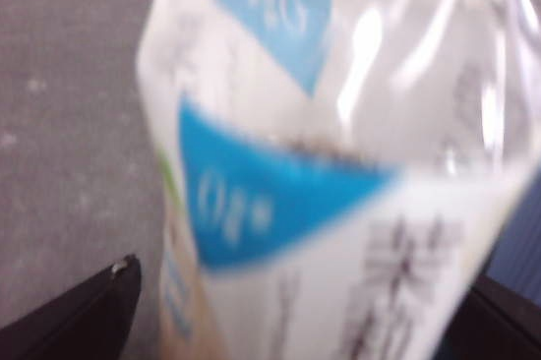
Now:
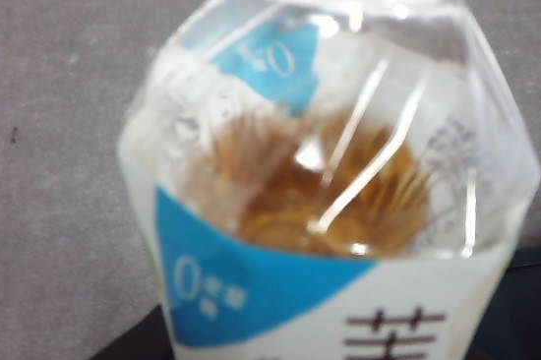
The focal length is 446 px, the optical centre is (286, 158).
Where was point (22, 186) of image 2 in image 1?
out of view
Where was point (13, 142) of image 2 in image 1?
out of view
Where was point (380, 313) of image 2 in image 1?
on the gripper
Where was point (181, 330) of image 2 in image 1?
on the gripper
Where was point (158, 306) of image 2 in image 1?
on the gripper
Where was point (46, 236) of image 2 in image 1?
out of view
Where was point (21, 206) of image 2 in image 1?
out of view
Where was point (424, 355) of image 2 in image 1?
on the gripper
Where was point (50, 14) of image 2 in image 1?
out of view
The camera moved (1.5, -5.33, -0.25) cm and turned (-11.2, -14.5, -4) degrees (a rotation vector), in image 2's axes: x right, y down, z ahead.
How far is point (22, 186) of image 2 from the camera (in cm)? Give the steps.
Same point in image 1: out of view, so can't triangulate
Estimated depth ≈ 29.3 cm
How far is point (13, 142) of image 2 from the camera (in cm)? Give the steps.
Same point in image 1: out of view, so can't triangulate
Estimated depth ≈ 32.0 cm
